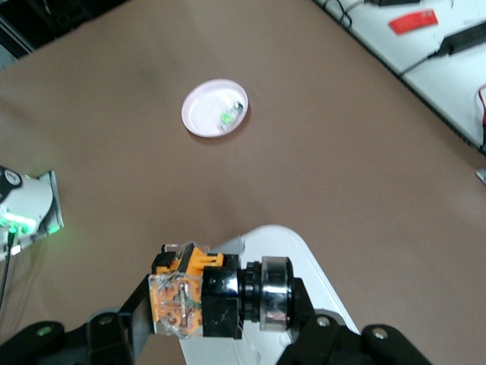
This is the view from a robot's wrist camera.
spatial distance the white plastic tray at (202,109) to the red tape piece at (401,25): 58.8 cm
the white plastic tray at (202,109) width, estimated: 18.1 cm
